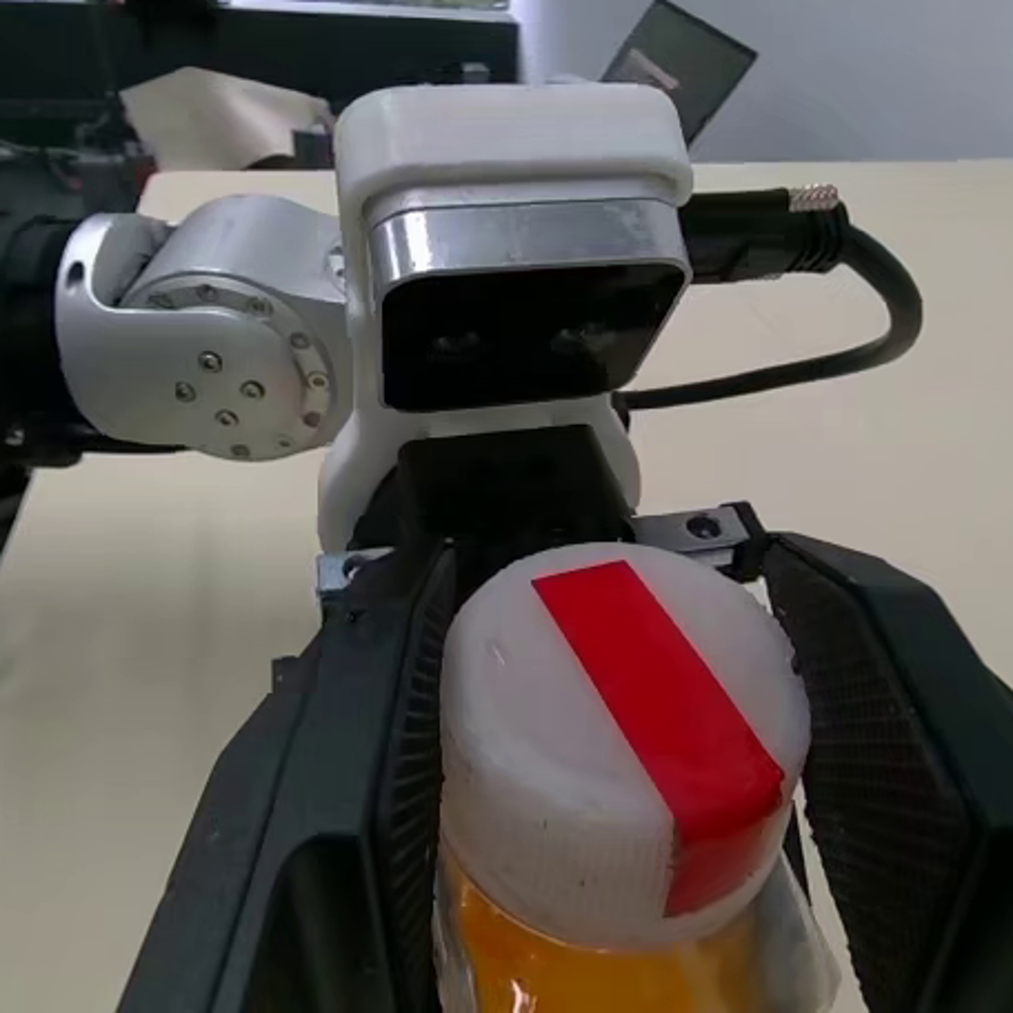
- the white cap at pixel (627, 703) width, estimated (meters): 0.034
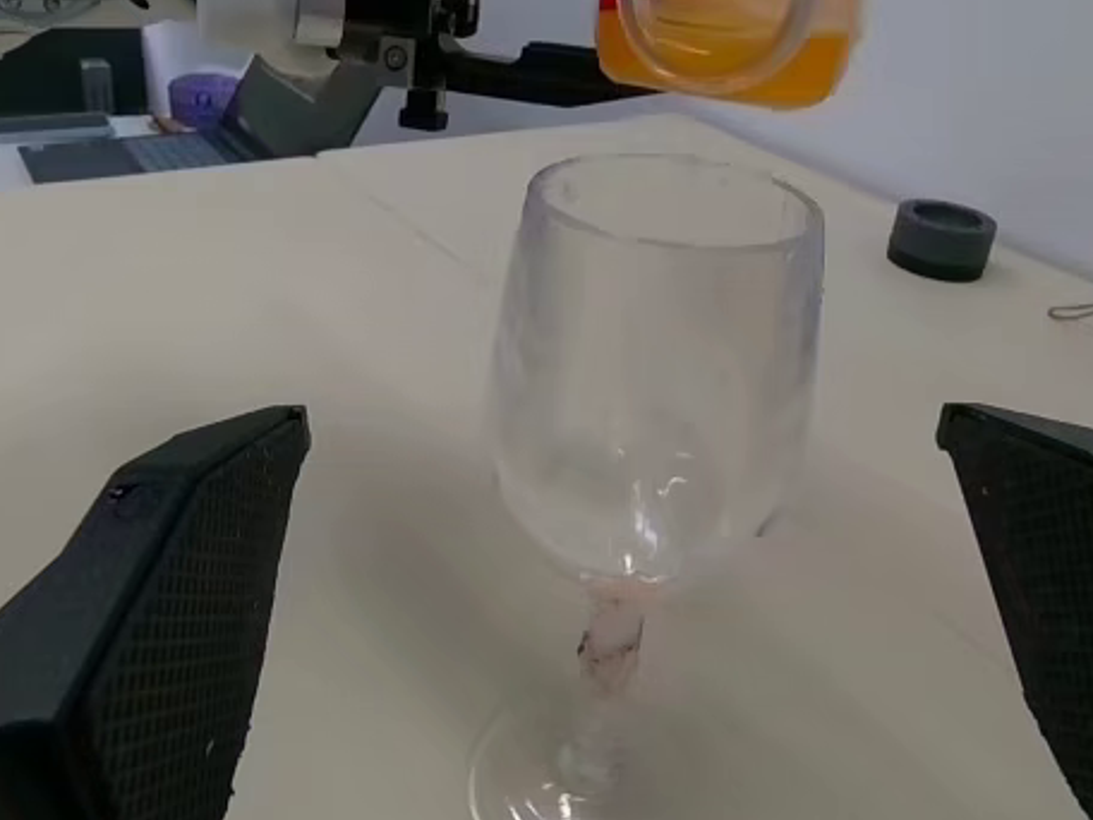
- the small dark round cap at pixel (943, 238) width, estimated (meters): 0.061
